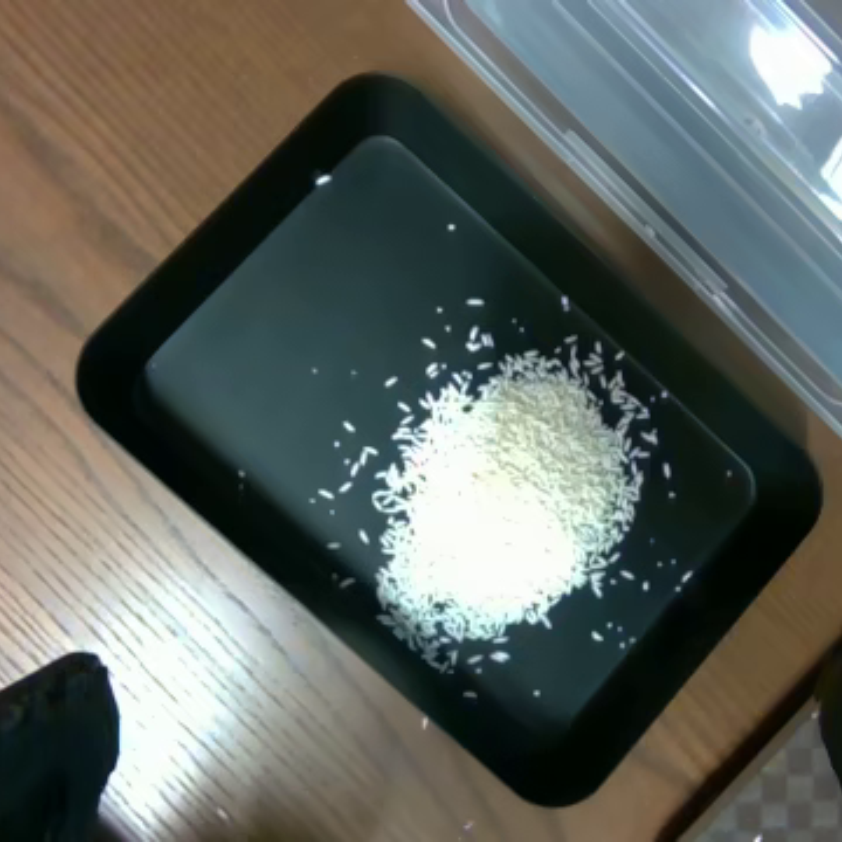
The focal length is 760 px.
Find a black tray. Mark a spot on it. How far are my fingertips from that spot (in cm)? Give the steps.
Where the fingertips would meet: at (456, 692), depth ≈ 9.5 cm
Black tray: at (382, 225), depth ≈ 34.8 cm
Forward = object depth - fingertip depth = 34.8 - 9.5 = 25.3 cm
Right of the fingertips ≈ -3.7 cm
Down from the fingertips ≈ -12.4 cm
Straight-line distance = √(forward² + right² + down²) = √(25.3² + (-3.7)² + (-12.4)²) = 28.4 cm
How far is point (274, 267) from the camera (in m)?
0.34
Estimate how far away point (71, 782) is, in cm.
8.5
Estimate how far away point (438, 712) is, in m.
0.34
